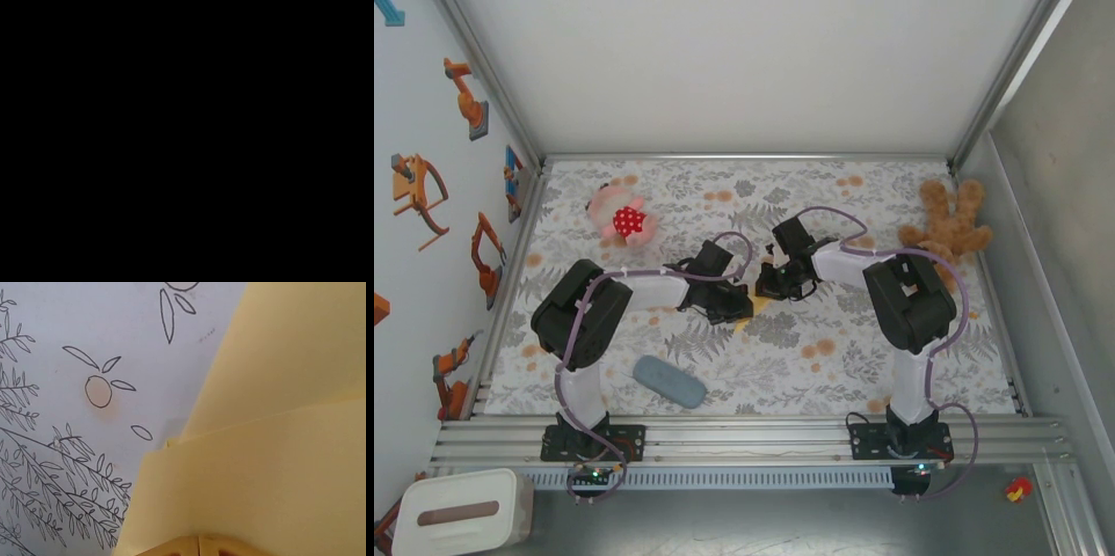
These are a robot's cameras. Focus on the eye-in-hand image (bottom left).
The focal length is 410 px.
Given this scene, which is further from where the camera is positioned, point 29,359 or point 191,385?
point 29,359

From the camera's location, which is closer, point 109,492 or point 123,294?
point 123,294

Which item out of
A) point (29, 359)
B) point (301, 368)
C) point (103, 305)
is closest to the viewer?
point (301, 368)

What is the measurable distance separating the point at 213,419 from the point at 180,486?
0.019 meters

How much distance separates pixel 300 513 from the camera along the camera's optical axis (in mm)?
72

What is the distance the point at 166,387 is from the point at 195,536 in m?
0.033

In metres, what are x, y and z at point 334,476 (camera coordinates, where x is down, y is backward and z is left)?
(0.009, -0.067, -0.025)

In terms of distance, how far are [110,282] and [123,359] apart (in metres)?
0.016

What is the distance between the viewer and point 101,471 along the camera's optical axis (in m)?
0.106

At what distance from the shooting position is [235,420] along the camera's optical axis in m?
0.077

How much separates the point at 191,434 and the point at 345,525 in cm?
3.4

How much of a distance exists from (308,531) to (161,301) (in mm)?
50

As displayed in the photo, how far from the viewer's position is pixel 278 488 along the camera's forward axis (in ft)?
0.243

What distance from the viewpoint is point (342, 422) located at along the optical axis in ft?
0.211

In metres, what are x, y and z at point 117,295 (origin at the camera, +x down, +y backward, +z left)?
(-0.026, -0.085, 0.013)

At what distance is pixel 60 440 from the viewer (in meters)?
0.112

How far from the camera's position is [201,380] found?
0.080 meters

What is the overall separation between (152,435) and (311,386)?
1.53 inches

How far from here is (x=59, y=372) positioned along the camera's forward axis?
10.3cm

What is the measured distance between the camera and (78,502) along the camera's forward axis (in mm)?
116

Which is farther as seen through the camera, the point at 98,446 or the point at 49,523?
the point at 49,523

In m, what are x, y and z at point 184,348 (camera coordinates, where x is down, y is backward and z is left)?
(-0.014, -0.080, 0.000)

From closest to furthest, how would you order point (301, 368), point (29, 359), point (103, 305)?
1. point (301, 368)
2. point (103, 305)
3. point (29, 359)
